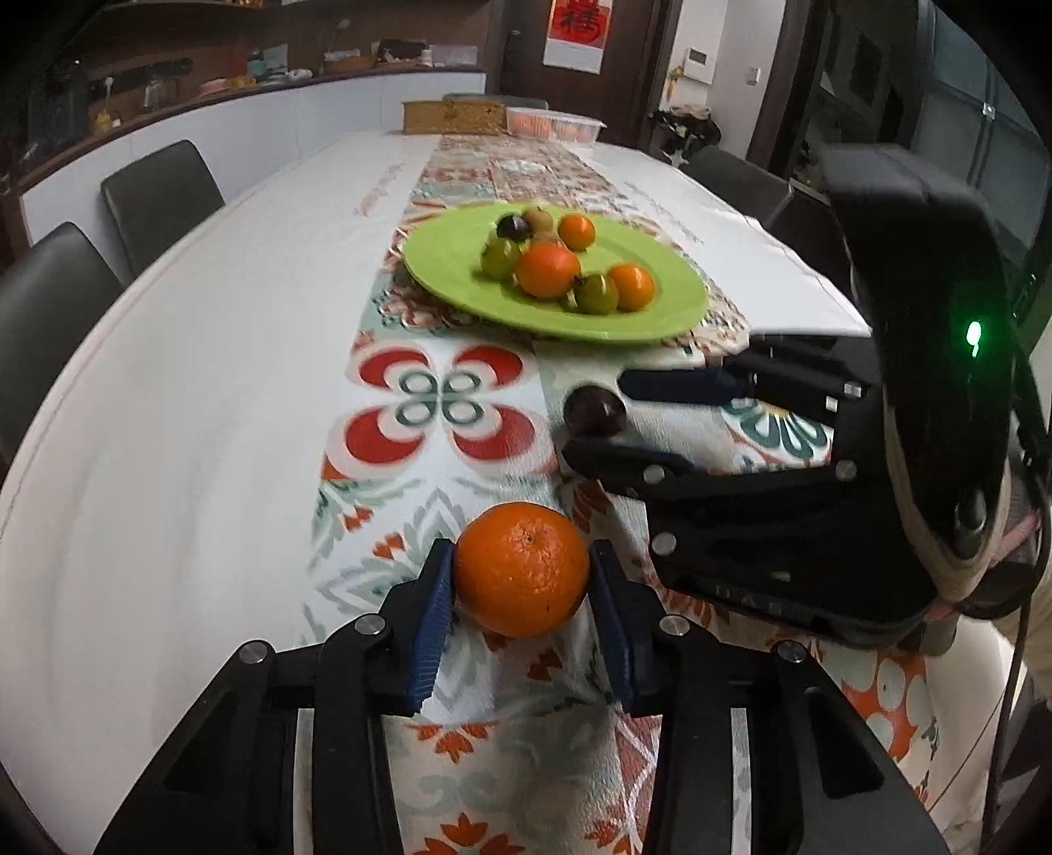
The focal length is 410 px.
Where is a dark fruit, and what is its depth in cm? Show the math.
Pixel: (593, 411)
Edge pixels: (563, 411), (625, 411)
Span in pixels = 625 - 563 = 62 px
Actual span ≈ 2.7 cm
Depth = focal length × actual span / span in pixels = 410 × 2.7 / 62 = 17.9 cm
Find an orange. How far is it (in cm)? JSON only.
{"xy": [520, 565], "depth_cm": 9.4}
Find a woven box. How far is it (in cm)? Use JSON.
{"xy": [480, 114], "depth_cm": 74.7}
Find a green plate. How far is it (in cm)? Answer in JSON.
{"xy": [444, 250], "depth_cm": 25.9}
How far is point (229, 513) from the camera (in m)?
0.13
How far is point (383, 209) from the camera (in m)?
0.35
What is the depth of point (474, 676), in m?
0.11
